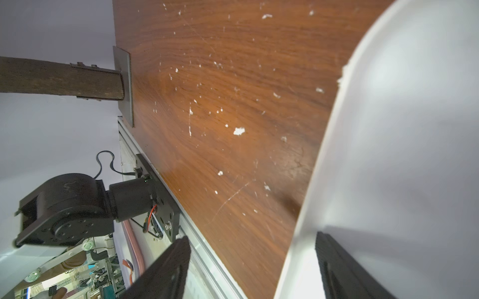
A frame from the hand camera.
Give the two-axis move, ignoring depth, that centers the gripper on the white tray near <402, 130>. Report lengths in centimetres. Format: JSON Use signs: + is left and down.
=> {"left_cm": -6.2, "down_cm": -6.5}
